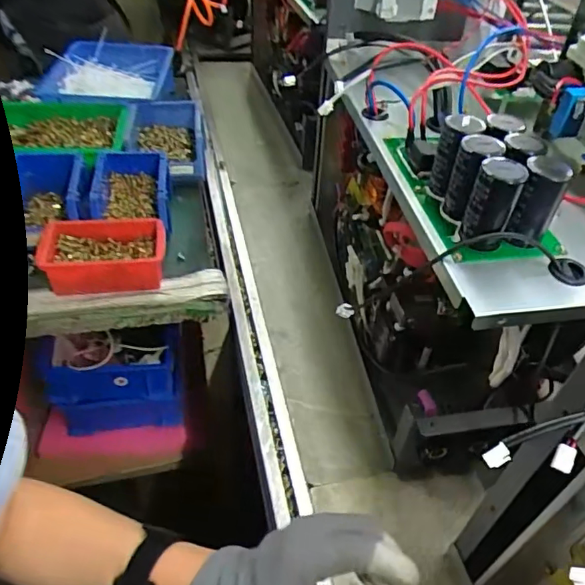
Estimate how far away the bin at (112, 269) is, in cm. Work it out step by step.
Opposite edges: (35, 259), (165, 255)
Physical size ~ 17.1 cm
Size in the image = sqrt((165 - 35)**2 + (259 - 255)**2) = 130 px
Focal length ~ 510 px
Depth = focal length * physical size / size in the image = 510 * 17.1 / 130 = 67.1 cm
